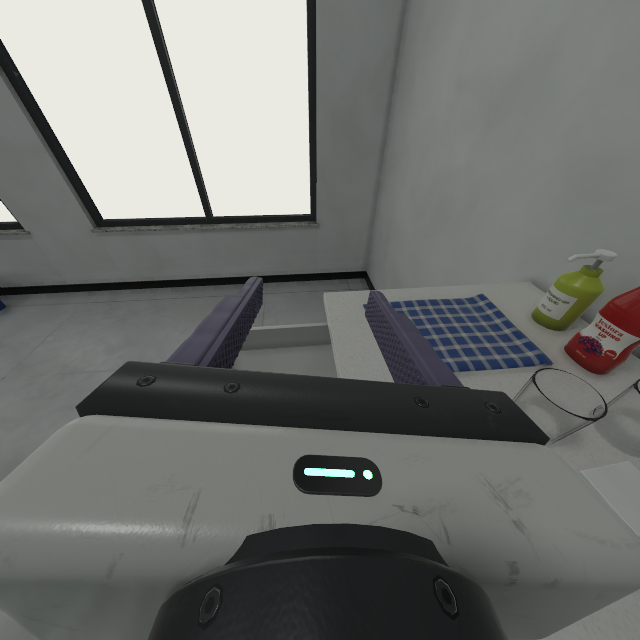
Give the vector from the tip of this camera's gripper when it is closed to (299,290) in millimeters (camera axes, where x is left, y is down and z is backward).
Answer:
(193, -263, -2081)

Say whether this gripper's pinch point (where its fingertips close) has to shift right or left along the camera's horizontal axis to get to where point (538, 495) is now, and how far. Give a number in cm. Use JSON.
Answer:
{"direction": "right", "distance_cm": 5.2}

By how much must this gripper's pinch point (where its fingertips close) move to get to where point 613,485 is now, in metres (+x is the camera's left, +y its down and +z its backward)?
(-0.336, 0.207, -0.062)

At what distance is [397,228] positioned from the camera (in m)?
1.616

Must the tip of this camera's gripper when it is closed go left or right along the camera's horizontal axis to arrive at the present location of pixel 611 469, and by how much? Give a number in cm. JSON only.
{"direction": "right", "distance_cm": 34.8}

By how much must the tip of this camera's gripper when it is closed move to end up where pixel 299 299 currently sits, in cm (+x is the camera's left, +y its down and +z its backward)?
(18.4, -16.7, -197.1)

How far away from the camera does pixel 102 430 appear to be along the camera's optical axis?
53 mm

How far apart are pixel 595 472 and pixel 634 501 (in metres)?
0.033

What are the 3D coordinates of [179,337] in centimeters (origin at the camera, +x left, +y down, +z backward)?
(106.2, 13.2, -180.1)

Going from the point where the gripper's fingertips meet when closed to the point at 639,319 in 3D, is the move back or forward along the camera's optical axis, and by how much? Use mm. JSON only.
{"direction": "forward", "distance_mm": 179}

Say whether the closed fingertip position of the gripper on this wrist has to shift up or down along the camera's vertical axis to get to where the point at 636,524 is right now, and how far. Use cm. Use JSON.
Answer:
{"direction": "down", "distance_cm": 22.9}

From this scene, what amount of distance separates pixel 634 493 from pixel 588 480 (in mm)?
42

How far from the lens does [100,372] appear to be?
1555mm

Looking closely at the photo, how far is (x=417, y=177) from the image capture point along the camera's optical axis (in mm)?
1318

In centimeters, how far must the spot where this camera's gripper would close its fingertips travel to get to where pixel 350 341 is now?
33.0

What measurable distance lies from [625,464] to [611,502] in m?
0.063

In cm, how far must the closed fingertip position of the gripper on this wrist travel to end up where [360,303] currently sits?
43.5

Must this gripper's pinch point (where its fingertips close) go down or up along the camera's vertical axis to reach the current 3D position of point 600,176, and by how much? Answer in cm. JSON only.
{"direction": "up", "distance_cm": 30.3}

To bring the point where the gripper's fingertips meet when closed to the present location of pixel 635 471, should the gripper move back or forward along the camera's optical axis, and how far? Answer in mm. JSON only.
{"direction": "forward", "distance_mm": 73}

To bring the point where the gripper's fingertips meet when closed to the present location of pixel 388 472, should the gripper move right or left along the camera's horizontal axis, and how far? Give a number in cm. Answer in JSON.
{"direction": "right", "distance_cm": 1.9}
